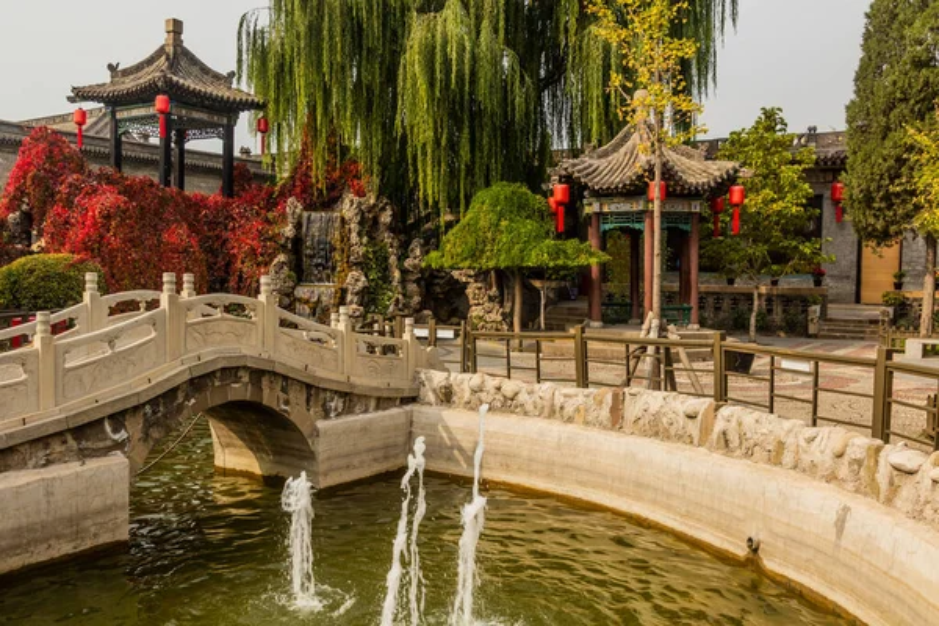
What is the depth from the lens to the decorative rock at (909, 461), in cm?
681.8
